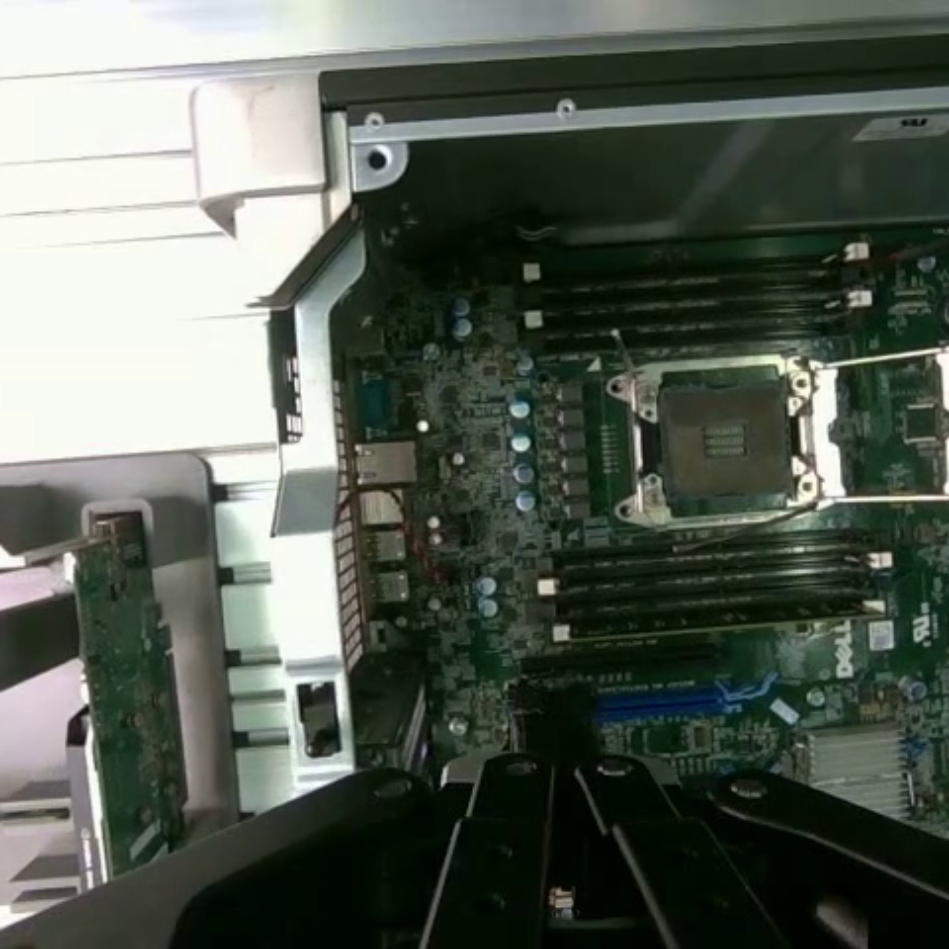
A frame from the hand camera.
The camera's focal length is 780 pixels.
Q1. Hooking the motherboard near 694,495 and towing it rightward across the picture would take it which way, away from the centre or toward the centre?
A1. Away from the centre

Q2. Starting at the middle of the photo, does the path to the processor chip near 726,435 head towards or away from the left border?
A2. Away from

Q3. Should a rope on the motherboard near 694,495 be pulled rightwards to centre it in the frame?
A3. No

